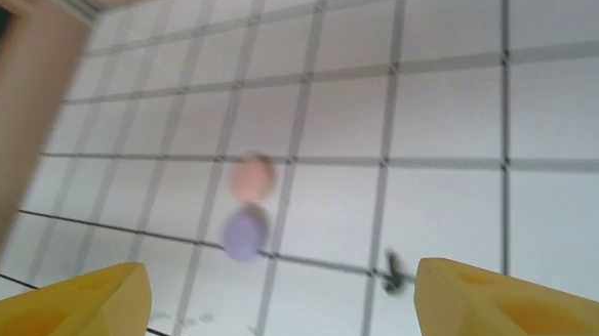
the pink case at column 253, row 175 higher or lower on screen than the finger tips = higher
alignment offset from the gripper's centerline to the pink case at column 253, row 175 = left: 2.3 cm, then down: 16.0 cm
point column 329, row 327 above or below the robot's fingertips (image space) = below
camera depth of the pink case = 42.9 cm
